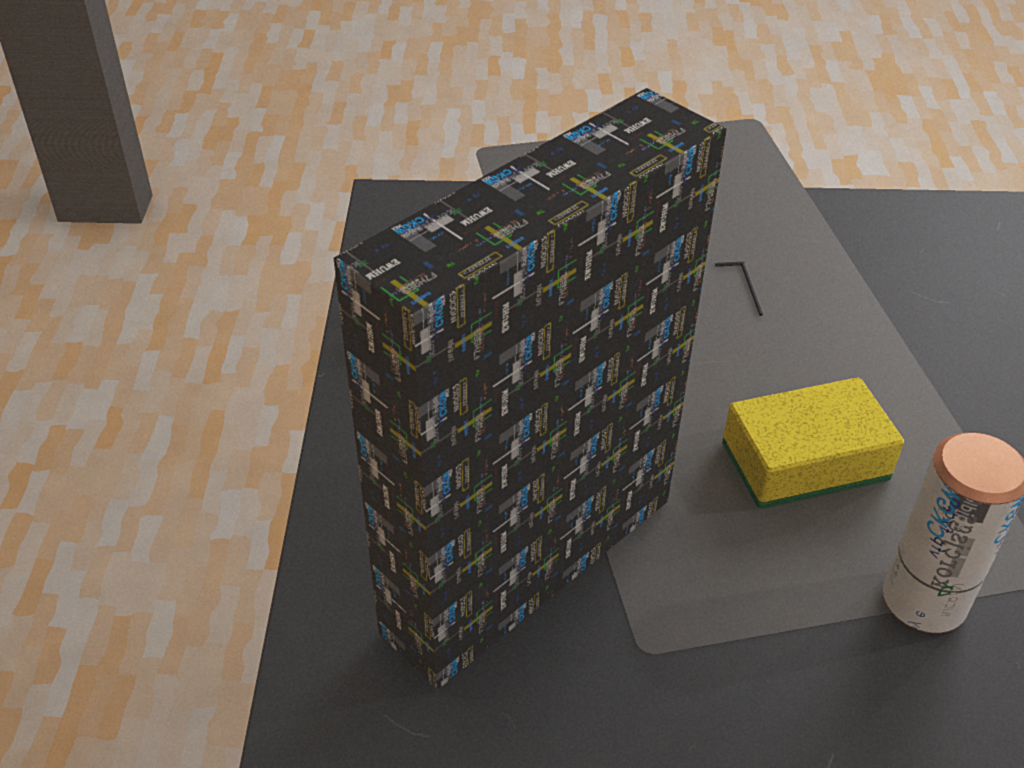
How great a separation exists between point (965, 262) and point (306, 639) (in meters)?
0.637

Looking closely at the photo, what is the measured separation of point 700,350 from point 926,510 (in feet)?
0.910

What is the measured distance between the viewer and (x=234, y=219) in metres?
2.213

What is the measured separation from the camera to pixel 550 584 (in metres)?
0.752

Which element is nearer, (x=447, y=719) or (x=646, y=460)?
(x=447, y=719)

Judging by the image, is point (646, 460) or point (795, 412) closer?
point (646, 460)

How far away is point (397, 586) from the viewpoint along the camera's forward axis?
67.7 centimetres

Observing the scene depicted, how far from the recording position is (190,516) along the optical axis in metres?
1.711

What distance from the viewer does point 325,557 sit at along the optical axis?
2.576ft

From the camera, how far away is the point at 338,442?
85.8 centimetres

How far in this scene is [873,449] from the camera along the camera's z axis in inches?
31.67

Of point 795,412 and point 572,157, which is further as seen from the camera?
point 795,412

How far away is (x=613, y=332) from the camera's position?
25.13 inches

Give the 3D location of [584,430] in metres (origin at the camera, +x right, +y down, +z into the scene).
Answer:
(0.041, 0.026, 0.674)

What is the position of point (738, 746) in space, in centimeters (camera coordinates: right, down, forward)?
(13.1, 21.0, 69.1)

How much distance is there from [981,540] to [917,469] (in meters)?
0.171

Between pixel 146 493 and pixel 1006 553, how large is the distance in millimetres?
1283
